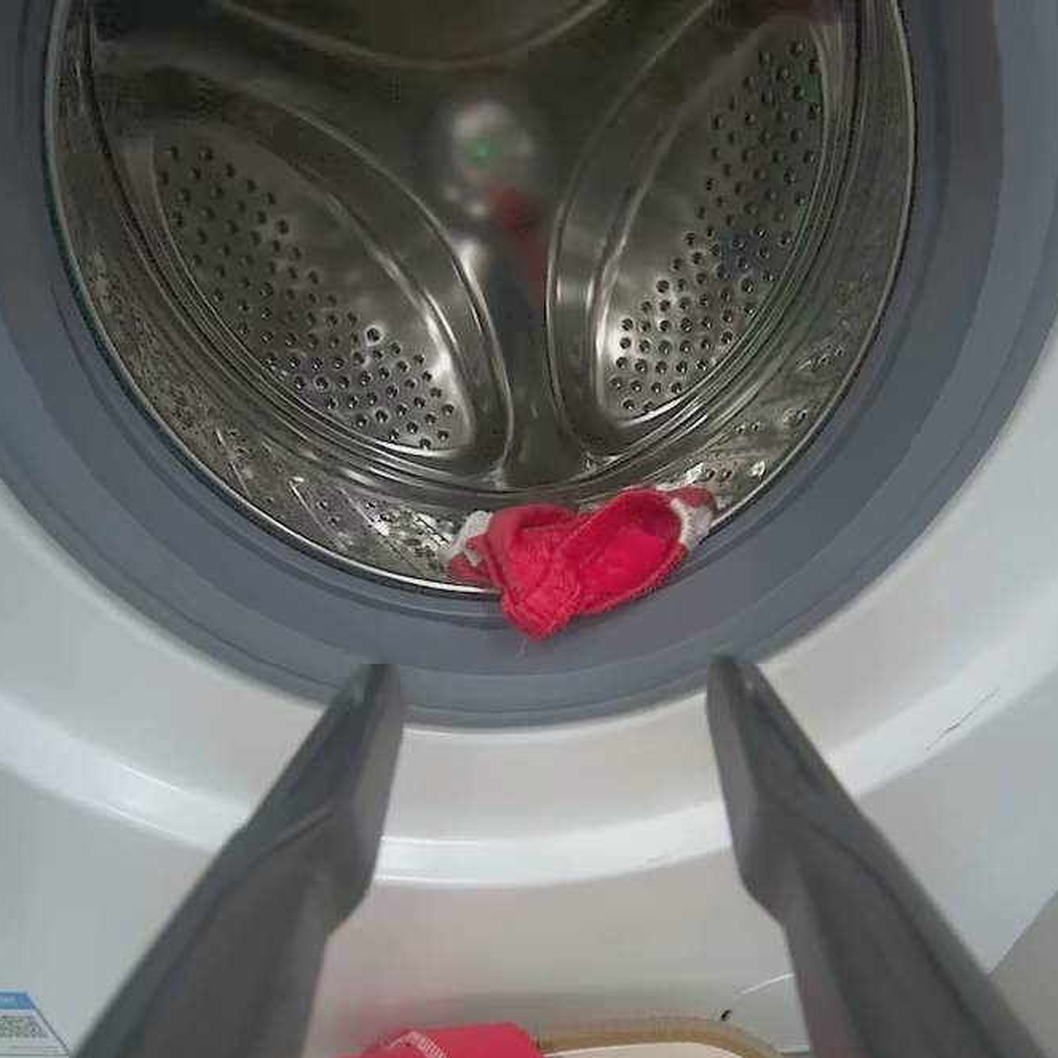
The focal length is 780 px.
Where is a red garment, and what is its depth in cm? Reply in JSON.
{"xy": [576, 559], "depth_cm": 33.6}
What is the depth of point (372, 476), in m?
0.624
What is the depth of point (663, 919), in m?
0.379
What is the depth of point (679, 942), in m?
0.393
